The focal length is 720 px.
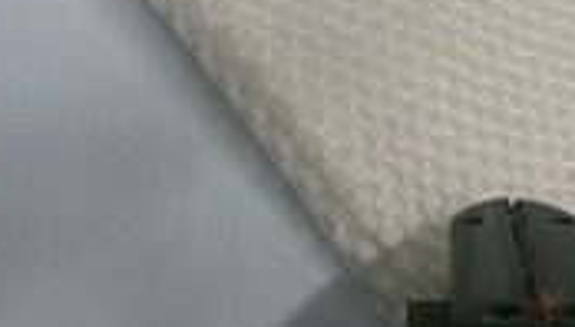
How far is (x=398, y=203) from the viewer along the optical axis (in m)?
0.102

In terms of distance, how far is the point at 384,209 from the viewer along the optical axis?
101 millimetres

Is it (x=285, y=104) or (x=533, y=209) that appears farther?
(x=285, y=104)

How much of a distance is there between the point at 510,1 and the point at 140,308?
3.40 inches

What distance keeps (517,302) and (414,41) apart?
0.066 meters

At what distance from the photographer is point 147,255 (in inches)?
4.22

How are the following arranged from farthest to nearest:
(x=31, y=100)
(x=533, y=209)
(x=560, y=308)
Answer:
(x=31, y=100), (x=533, y=209), (x=560, y=308)

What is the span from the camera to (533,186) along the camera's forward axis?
0.108 metres

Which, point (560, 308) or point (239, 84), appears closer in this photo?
point (560, 308)

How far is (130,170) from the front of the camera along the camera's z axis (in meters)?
0.112

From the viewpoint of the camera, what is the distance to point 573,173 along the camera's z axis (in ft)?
0.365

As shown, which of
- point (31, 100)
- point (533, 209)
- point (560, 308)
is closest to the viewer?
point (560, 308)

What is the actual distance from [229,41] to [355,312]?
48 mm

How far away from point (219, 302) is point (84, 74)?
0.040m

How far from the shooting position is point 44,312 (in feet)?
0.337

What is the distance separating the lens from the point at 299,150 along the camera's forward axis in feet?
0.379

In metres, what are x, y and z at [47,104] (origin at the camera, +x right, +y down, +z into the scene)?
(-0.034, -0.008, 0.115)

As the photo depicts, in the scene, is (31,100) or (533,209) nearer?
(533,209)

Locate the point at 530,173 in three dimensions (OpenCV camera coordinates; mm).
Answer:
(38, 1, 109)

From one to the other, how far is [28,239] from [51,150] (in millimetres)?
14

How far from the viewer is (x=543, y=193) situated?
0.355 ft

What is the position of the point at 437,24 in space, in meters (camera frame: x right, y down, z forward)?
(0.027, -0.025, 0.131)

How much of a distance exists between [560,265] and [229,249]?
0.049 metres
